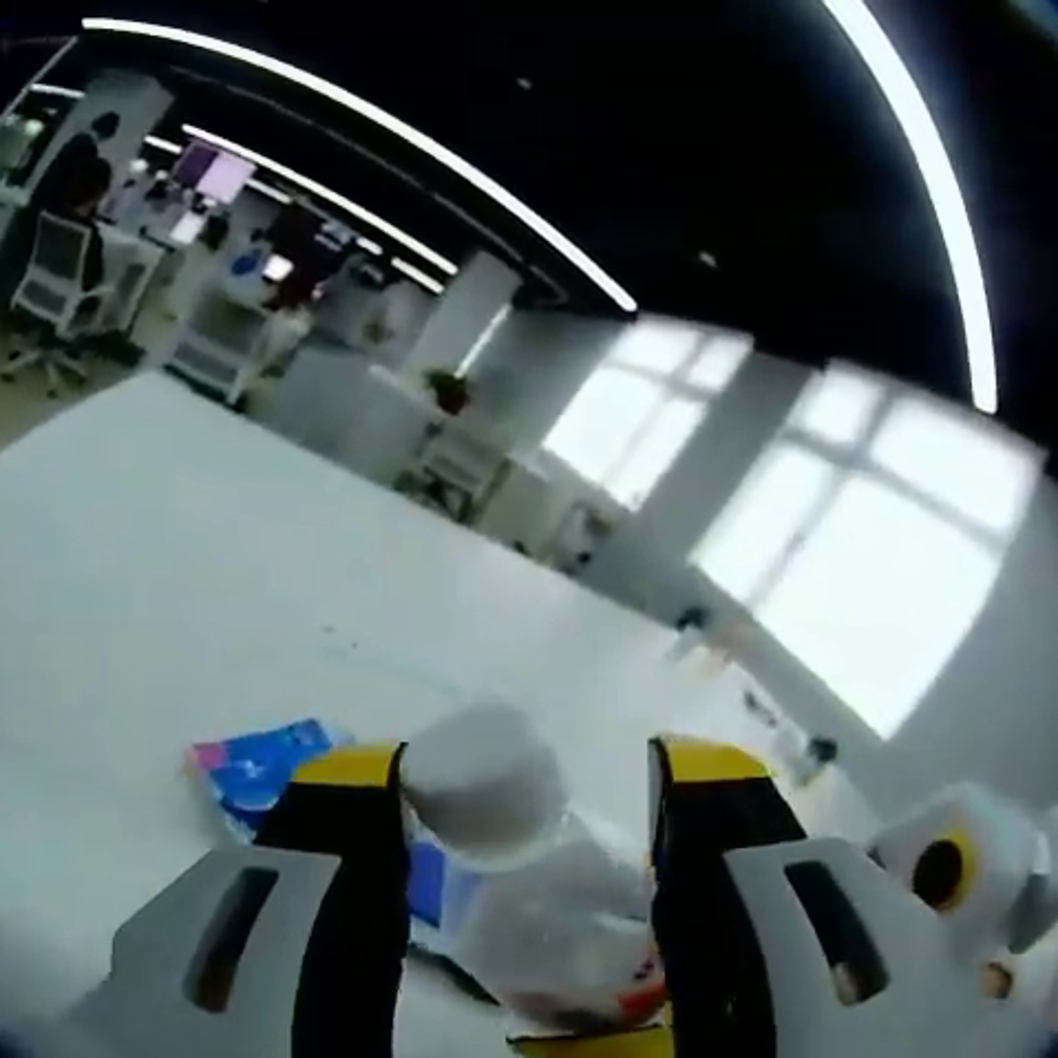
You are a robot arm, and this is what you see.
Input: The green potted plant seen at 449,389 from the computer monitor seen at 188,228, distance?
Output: That's roughly 237.8 cm.
